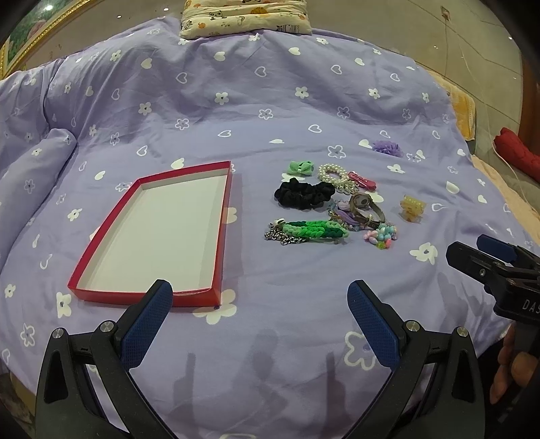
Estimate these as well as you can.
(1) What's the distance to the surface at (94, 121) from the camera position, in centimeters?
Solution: roughly 48.6 cm
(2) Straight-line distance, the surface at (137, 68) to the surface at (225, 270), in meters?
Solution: roughly 0.657 m
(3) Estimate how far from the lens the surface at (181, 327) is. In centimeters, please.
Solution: roughly 16.1 cm
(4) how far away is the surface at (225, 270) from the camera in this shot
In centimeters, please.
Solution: roughly 21.9 cm
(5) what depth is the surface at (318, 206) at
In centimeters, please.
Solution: roughly 30.4 cm
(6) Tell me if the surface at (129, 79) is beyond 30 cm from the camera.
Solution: yes
